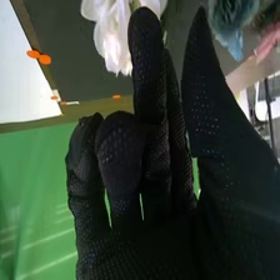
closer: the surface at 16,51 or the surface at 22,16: The surface at 22,16
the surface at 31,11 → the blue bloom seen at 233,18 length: 19.1 cm
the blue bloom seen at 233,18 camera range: 13.4 cm
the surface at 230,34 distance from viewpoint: 14.1 cm
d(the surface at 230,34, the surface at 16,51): 23.7 cm
